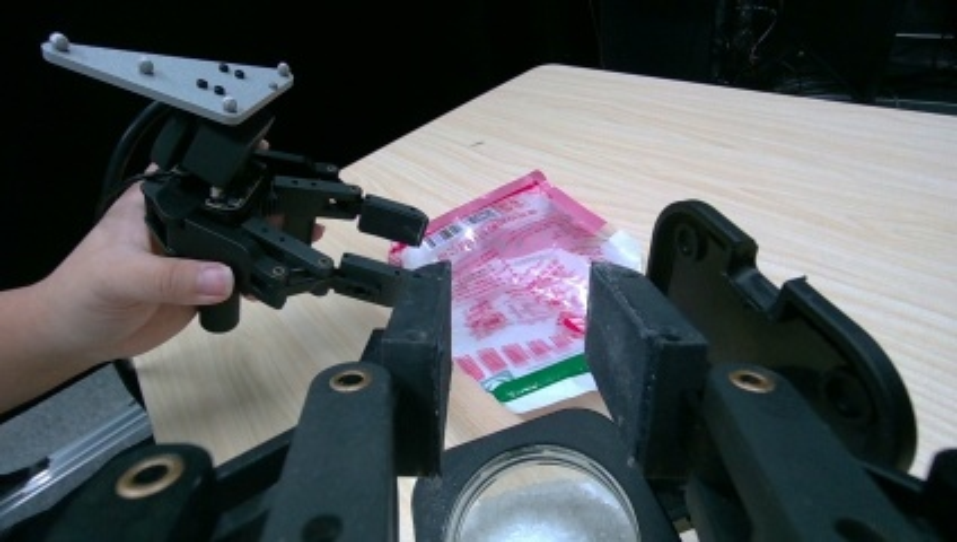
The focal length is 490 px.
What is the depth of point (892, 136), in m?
0.39
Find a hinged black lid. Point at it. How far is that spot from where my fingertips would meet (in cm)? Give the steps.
Where the fingertips would meet: pixel (516, 299), depth ≈ 11.2 cm
Hinged black lid: pixel (779, 328), depth ≈ 9.5 cm
Ahead = object depth - fingertip depth = 9.5 - 11.2 = -1.7 cm
Right of the fingertips ≈ 5.0 cm
Down from the fingertips ≈ 0.5 cm
Distance = √(ahead² + right² + down²) = √((-1.7)² + 5.0² + 0.5²) = 5.3 cm
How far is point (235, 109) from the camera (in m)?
0.20
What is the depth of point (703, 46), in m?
1.41
